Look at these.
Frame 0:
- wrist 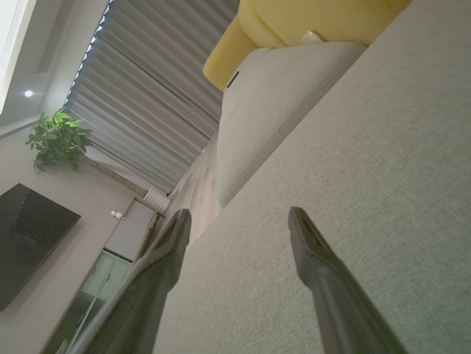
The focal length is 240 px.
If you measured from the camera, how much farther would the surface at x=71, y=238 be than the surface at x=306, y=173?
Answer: 2.352 m.
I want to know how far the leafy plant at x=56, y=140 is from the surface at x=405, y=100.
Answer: 3.726 m.
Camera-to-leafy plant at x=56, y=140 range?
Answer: 3.049 m.
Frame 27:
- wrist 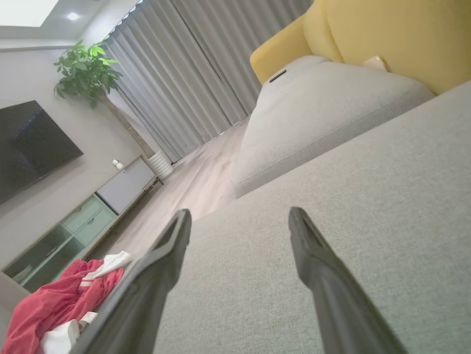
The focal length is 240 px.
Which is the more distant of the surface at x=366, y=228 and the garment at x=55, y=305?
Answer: The garment at x=55, y=305.
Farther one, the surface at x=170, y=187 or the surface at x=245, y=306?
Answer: The surface at x=170, y=187.
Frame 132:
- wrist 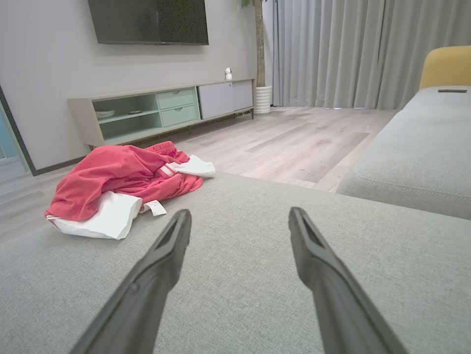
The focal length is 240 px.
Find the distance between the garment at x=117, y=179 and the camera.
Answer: 0.400 m.
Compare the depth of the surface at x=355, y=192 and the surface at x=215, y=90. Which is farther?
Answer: The surface at x=215, y=90.
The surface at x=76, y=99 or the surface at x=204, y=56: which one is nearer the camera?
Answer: The surface at x=76, y=99.
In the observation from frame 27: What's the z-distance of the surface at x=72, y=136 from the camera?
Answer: 2.950 m.
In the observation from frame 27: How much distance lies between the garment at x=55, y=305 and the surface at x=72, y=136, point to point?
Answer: 3.102 m.
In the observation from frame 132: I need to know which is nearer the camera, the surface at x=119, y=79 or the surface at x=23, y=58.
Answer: The surface at x=23, y=58.
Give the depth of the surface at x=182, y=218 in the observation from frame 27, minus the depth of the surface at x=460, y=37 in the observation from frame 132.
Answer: -2.522 m.
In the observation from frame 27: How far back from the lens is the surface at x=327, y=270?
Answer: 0.070 m.
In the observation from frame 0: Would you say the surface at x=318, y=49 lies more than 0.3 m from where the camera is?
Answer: Yes.
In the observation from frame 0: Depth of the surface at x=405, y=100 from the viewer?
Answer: 0.233 m.
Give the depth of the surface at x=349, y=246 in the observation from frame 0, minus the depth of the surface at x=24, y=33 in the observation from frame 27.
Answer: -2.728 m.
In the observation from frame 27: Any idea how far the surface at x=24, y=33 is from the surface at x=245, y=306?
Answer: 4.137 m.
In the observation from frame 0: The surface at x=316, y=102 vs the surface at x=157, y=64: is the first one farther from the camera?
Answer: No.
